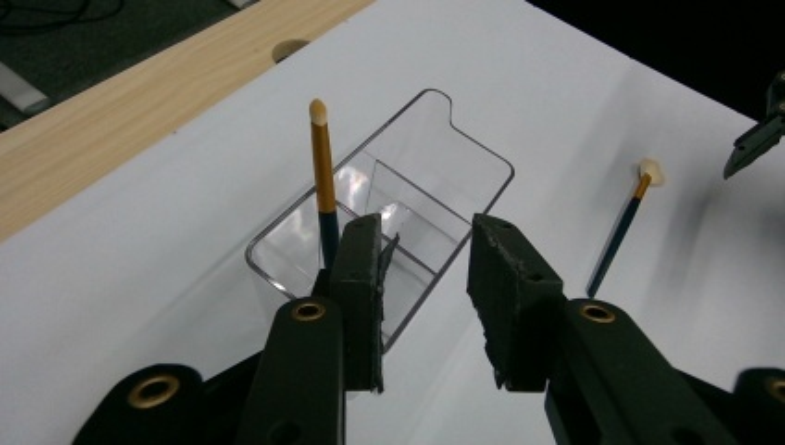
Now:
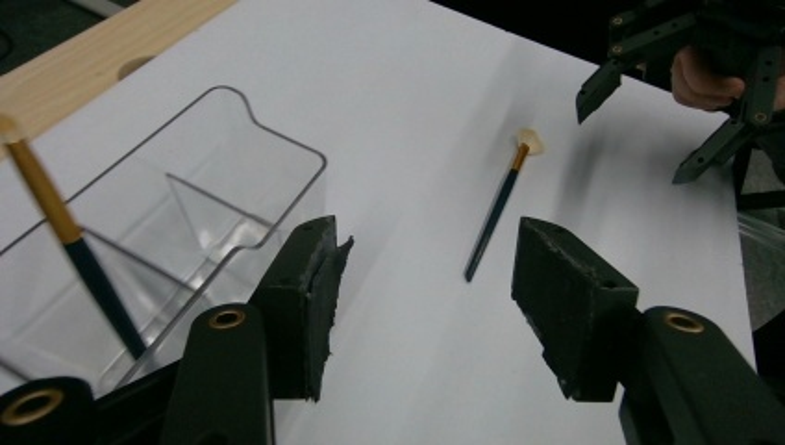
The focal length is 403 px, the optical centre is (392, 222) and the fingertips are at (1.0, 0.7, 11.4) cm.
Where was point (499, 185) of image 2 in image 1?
[621, 210]
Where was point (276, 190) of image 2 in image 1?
[467, 188]
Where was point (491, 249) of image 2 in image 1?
[611, 270]
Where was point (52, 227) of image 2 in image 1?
[318, 196]
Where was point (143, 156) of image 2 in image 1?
[367, 146]
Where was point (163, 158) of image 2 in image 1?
[380, 148]
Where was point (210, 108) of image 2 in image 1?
[422, 108]
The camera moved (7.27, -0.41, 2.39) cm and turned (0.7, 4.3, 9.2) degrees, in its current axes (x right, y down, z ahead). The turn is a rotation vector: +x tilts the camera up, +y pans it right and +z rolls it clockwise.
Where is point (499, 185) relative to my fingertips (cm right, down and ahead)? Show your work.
In image 1: (621, 210)
Lens distortion: small
With the camera's turn undone = (621, 210) rotated by (-0.7, -4.3, -9.2) degrees = (578, 183)
Parallax in x = 578 − 499 = 79 px
Pixels from centre = 578 − 392 = 186 px
Depth = (focal length × move right − pixels from centre × move ahead) / parallax = (403 × 7.27 − 186 × 2.39) / 79 = (2929.81 − 444.54) / 79 = 2485.27 / 79 = 31.5 cm
Right of the camera = (x − centre x) × depth / focal length = (499 − 392) × 31.5 / 403 = 8.4 cm
Down from the camera = (y − centre y) × depth / focal length = (185 − 222) × 31.5 / 403 = -2.9 cm
Offset = (right, down, depth) − fingertips = (8.4, -2.9, 31.5) − (1.0, 0.7, 11.4) = (7.4, -3.6, 20.1) cm
Is that point where the fingertips would close? no
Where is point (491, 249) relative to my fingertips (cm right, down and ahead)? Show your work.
In image 1: (611, 270)
Lens distortion: small
With the camera's turn undone = (611, 270) rotated by (-0.7, -4.3, -9.2) degrees = (579, 241)
Parallax in x = 579 − 491 = 88 px
Pixels from centre = 579 − 392 = 187 px
Depth = (focal length × move right − pixels from centre × move ahead) / parallax = (403 × 7.27 − 187 × 2.39) / 88 = (2929.81 − 446.93) / 88 = 2482.88 / 88 = 28.2 cm
Right of the camera = (x − centre x) × depth / focal length = (491 − 392) × 28.2 / 403 = 6.9 cm
Down from the camera = (y − centre y) × depth / focal length = (249 − 222) × 28.2 / 403 = 1.9 cm
Offset = (right, down, depth) − fingertips = (6.9, 1.9, 28.2) − (1.0, 0.7, 11.4) = (5.9, 1.2, 16.8) cm
Is that point where the fingertips would close? no
